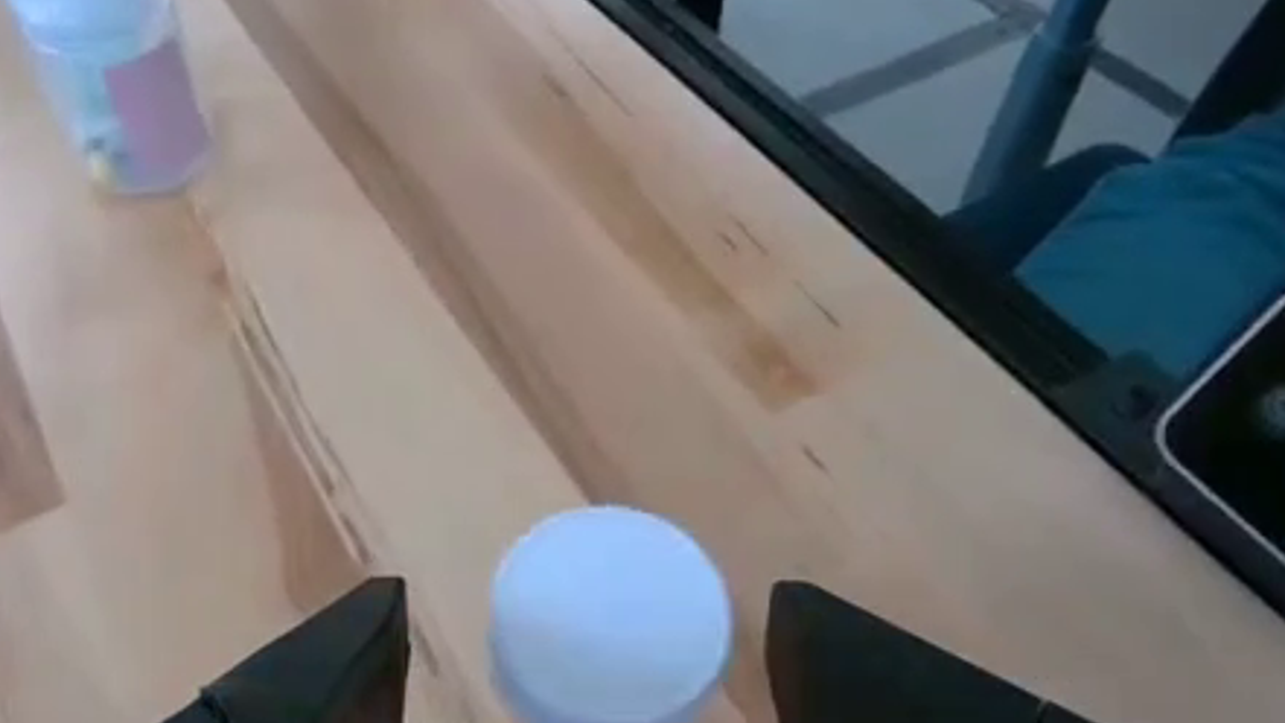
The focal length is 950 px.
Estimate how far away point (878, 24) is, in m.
1.714
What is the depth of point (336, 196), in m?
0.229
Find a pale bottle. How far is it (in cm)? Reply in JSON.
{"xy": [118, 62], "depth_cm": 20.2}
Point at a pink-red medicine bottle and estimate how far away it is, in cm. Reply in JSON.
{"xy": [598, 695], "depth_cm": 9.4}
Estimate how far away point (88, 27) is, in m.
0.195
